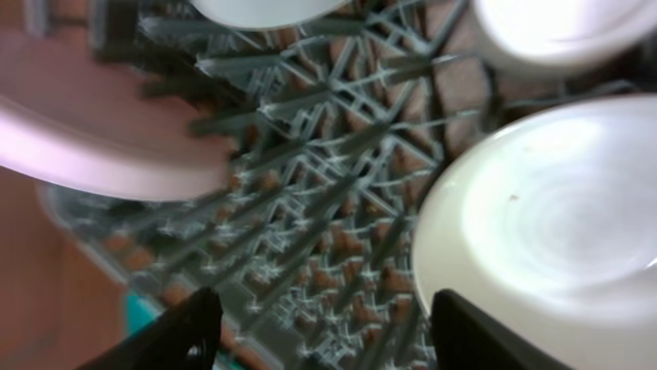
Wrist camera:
Find the distance between point (518, 114) and the camera.

I'd estimate 20.8 centimetres.

Find the distance between point (446, 66) and the camera.

I'd estimate 22.1 centimetres.

Find the distance between point (113, 120) and the camera.

I'd estimate 19.1 centimetres.

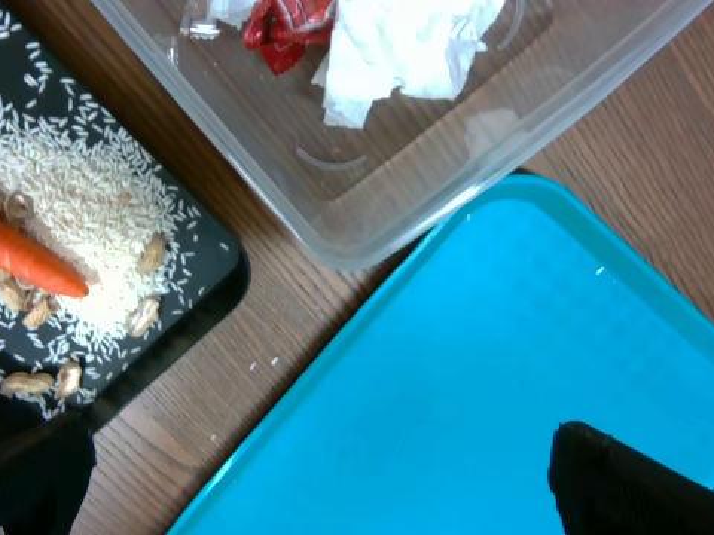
Find the distance between point (429, 220) and the camera.

I'd estimate 18.3 centimetres.

Find the distance between point (149, 338) and the camera.

I'd estimate 27.7 centimetres.

Find the distance between point (369, 223) and the camera.

I'd estimate 21.0 centimetres.

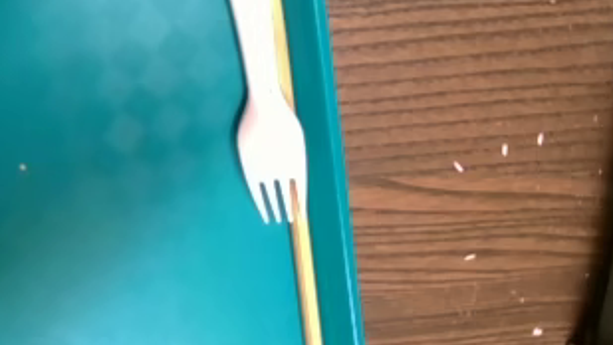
Find the distance between point (147, 153) and the camera.

I'd estimate 24.4 centimetres.

Find the distance between point (78, 96) and the camera.

I'd estimate 23.0 centimetres.

Find the distance between point (340, 30) and the camera.

I'd estimate 26.1 centimetres.

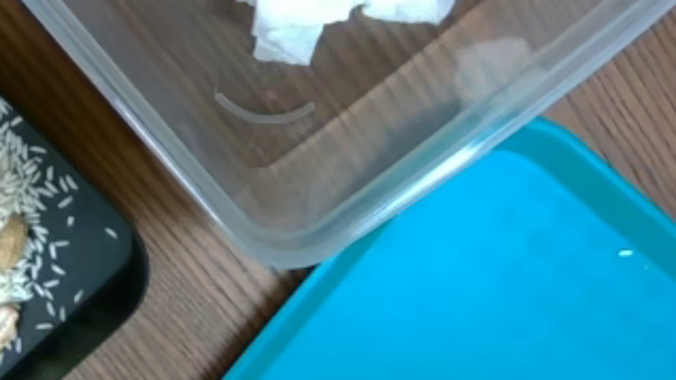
Find the distance between point (657, 66) and the camera.

I'd estimate 29.6 centimetres.

Find the distance between point (258, 304) and the camera.

I'd estimate 28.3 centimetres.

Find the distance between point (73, 162) and the camera.

I'd estimate 26.1 centimetres.

